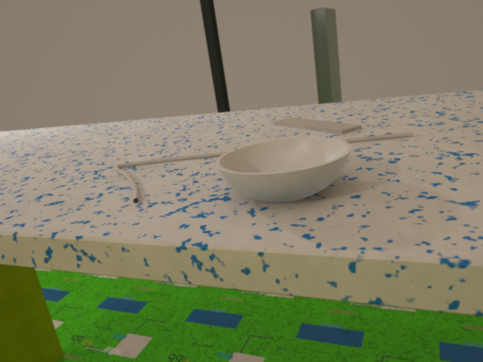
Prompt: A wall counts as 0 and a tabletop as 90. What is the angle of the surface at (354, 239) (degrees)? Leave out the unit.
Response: 90

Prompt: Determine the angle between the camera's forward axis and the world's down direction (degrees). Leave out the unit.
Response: 73

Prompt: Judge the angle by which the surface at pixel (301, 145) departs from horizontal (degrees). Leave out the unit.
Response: 69

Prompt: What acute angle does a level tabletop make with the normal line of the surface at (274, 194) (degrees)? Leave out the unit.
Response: 43

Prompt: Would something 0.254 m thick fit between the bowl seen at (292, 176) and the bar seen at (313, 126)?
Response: No.

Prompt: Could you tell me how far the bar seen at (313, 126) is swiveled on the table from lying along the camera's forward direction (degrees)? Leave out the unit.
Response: 27

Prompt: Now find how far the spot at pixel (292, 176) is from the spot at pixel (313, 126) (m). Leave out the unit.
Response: 0.263

